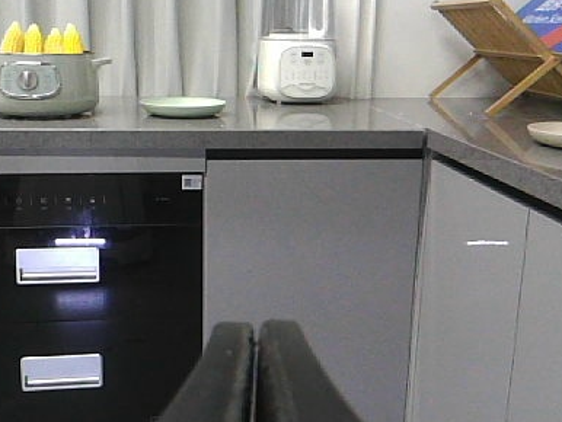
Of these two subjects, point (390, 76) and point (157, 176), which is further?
point (390, 76)

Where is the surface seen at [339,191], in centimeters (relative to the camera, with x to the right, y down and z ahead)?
(12.5, -4.2, 152.9)

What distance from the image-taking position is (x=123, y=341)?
1552 millimetres

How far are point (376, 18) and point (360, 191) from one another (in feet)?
2.487

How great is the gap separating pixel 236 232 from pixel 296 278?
171 mm

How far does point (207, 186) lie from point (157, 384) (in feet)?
1.518

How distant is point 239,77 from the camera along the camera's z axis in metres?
2.073

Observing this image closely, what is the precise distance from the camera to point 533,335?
1117mm

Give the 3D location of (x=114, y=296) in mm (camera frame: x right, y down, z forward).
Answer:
(-351, 180, 1521)

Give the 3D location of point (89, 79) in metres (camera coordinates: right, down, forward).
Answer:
(-0.414, -0.286, 1.549)

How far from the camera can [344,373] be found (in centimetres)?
165.8

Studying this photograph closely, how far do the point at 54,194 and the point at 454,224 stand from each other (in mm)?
792

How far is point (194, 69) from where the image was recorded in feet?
6.750

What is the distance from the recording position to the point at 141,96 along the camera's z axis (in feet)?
6.724

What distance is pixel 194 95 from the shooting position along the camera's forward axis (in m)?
2.075

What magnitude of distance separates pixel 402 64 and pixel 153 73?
72.9 centimetres

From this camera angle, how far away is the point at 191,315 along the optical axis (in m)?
1.561

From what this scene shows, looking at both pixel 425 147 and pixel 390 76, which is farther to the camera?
pixel 390 76

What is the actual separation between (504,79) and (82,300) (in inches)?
53.37

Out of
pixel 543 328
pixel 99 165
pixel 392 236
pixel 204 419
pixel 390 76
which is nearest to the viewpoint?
pixel 204 419

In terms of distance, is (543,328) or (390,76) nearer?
(543,328)

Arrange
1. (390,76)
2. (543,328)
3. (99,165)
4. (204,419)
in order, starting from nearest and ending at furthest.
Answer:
(204,419) < (543,328) < (99,165) < (390,76)

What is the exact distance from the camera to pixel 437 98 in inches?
83.01
